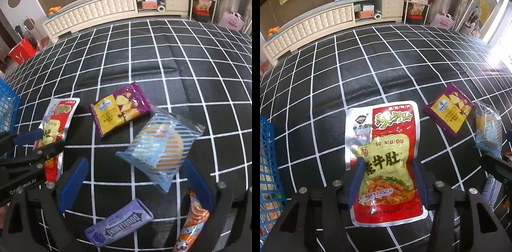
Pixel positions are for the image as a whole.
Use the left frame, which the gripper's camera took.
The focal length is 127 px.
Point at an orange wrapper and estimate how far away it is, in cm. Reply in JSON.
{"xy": [193, 221], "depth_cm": 8.9}
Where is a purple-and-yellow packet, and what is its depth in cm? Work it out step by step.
Location: (119, 110)
Edge pixels: (95, 122), (145, 95)
Span in the image = sqrt((145 - 95)**2 + (122 - 95)**2) = 57 px
True span ~ 7.6 cm
Depth = focal length * true span / span in the image = 127 * 7.6 / 57 = 16.9 cm
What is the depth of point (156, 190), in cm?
12.8
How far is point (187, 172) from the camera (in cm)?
9.7
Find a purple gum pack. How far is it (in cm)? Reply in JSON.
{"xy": [118, 223], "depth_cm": 10.1}
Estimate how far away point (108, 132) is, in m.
0.16
